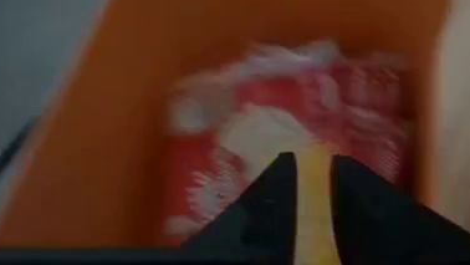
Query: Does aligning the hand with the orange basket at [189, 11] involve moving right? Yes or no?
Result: no
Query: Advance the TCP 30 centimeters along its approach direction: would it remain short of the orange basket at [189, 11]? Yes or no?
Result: no
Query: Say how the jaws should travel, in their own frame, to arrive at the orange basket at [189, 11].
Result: left by 7.5 centimeters; up by 2.0 centimeters; forward by 18.7 centimeters
